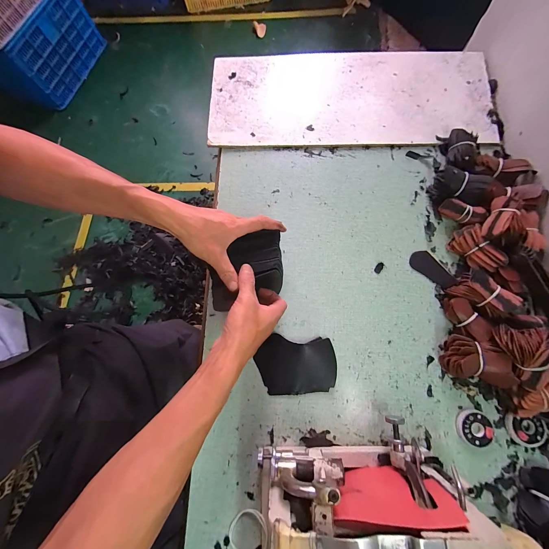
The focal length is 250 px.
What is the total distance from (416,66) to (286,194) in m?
0.374

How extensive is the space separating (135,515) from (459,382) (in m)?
0.435

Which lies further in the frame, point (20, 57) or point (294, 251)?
point (20, 57)

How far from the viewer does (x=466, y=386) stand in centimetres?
37.7

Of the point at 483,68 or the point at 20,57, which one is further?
the point at 20,57

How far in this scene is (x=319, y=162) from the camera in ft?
1.570

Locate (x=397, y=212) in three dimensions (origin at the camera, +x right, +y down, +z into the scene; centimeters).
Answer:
(22.2, -11.2, 45.3)

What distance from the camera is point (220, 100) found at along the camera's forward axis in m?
0.503

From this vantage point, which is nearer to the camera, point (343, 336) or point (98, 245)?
point (343, 336)

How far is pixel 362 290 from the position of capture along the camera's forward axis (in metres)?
0.423

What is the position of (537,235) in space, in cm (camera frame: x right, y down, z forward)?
(40.5, -6.1, 38.6)

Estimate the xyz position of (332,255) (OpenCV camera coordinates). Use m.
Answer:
(0.101, -0.034, 0.439)

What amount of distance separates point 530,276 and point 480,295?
0.258 feet

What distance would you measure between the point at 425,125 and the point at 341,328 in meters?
0.416

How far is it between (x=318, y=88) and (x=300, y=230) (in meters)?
0.303

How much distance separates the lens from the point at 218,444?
1.231 ft

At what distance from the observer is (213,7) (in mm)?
1480

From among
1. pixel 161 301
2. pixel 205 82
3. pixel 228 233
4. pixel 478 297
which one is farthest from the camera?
pixel 205 82

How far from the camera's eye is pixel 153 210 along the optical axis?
11.91 inches

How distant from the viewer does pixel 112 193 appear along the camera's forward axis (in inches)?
11.70

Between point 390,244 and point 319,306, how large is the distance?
0.166 meters

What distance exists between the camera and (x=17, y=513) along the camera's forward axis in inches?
8.62

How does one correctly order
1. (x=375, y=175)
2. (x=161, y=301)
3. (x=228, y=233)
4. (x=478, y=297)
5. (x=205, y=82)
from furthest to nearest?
1. (x=205, y=82)
2. (x=161, y=301)
3. (x=375, y=175)
4. (x=478, y=297)
5. (x=228, y=233)
